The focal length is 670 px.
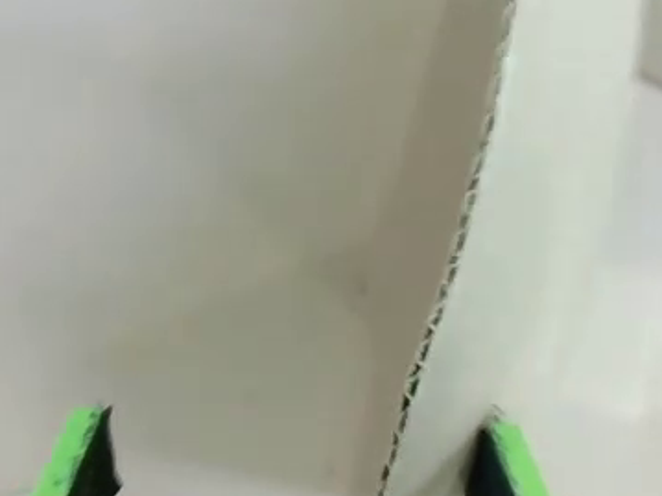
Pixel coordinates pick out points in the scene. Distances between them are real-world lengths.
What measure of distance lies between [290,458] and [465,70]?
20.1 cm

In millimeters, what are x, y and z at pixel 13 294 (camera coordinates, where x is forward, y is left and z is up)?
(277, 142, -20)

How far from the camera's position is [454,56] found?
0.998ft

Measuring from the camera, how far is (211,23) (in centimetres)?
28.2

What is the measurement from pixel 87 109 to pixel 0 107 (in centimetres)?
4.0

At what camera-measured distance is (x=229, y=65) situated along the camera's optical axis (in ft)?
0.937

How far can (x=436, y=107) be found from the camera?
30.5 centimetres

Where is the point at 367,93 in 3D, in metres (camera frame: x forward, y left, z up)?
(0.298, -0.017, 0.070)

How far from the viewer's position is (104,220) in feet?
0.924

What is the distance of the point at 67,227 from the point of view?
27.9cm

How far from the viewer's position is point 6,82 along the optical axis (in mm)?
267

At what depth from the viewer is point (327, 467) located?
1.026 feet

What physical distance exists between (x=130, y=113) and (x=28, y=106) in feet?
0.152

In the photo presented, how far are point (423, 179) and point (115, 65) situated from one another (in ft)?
0.486

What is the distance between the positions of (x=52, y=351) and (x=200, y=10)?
0.550ft

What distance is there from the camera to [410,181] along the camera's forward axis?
306mm

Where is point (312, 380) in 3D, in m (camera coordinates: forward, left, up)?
(0.307, 0.008, -0.061)

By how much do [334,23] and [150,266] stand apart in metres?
0.137
